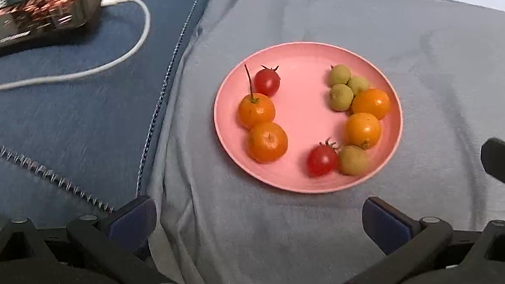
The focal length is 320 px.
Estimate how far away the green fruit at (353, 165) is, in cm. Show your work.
Actual span ≈ 2.8 cm
Endpoints: (351, 176), (357, 147)
Apparent span = √((357 - 351)² + (176 - 147)²) = 30 px
Depth = focal length · actual span / apparent span = 320 · 2.8 / 30 = 29.9 cm
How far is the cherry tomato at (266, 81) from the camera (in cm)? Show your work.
Actual span ≈ 3.1 cm
Endpoints: (253, 80), (280, 82)
Apparent span = √((280 - 253)² + (82 - 80)²) = 27 px
Depth = focal length · actual span / apparent span = 320 · 3.1 / 27 = 36.7 cm
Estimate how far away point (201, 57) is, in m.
0.393
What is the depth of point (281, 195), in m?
0.295
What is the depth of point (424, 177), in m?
0.297
